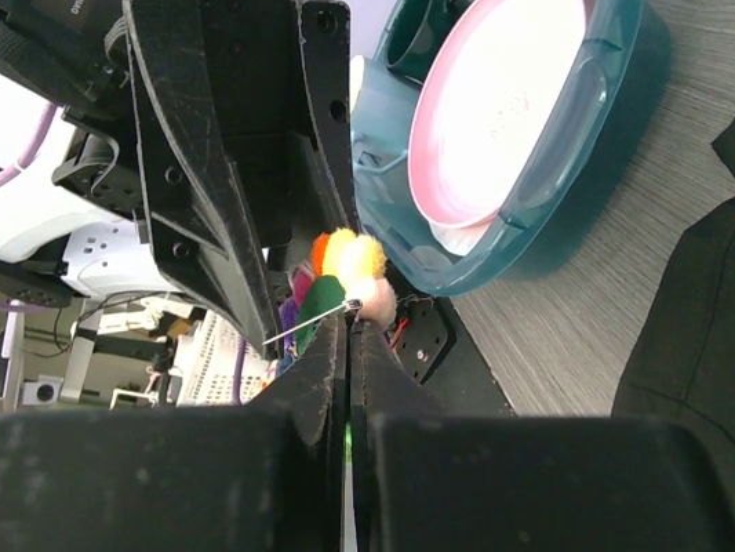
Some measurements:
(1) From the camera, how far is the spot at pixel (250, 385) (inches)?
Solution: ~33.5 in
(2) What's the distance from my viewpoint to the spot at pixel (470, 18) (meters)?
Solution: ~0.443 m
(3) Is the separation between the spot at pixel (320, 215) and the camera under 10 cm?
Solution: no
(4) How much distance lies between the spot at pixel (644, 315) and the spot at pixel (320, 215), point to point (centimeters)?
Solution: ~20.8 cm
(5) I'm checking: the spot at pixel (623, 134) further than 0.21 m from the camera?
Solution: yes
